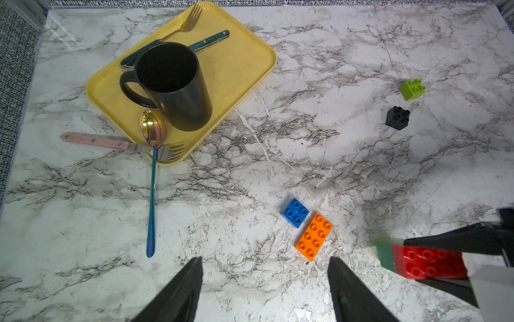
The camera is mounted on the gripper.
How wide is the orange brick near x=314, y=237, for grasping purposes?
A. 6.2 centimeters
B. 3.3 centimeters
B
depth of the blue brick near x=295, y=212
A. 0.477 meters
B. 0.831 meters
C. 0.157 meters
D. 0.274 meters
D
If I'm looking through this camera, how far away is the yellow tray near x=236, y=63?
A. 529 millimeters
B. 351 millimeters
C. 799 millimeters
B
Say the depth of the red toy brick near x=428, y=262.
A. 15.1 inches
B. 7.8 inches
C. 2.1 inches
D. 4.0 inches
B
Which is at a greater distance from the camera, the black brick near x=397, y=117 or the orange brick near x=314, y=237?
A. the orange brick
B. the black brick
B
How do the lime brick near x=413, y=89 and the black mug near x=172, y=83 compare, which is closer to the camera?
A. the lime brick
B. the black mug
B
